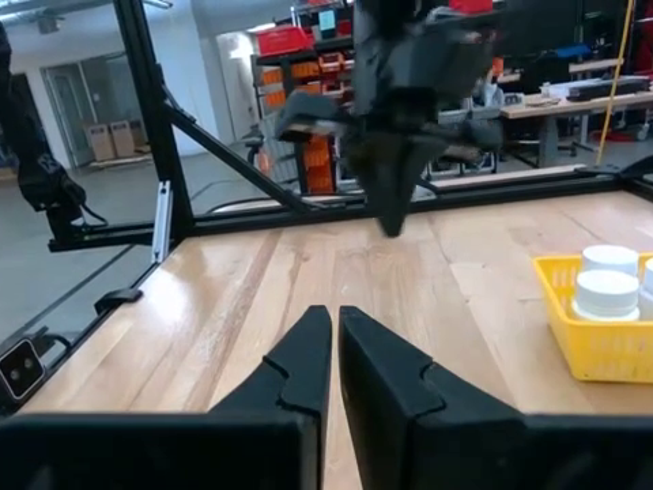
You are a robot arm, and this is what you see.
For this image, determine the depth of the spot at (301, 245). Give it in cm.
Answer:
67.9
For this image, determine the depth of the spot at (295, 172). Give it in cm.
Answer:
284.4
For this image, determine the depth of the spot at (333, 37). Give it in cm.
Answer:
242.7
For this image, determine the depth of the spot at (517, 139). Give it in cm.
Answer:
258.6
For this image, determine the depth of the spot at (351, 297). Give it in cm.
Answer:
50.4
For this image, determine the depth of the spot at (33, 361). Give it in cm.
Answer:
39.6
I'd like the distance from the camera to the spot at (450, 270). Give it in cm.
Answer:
53.8
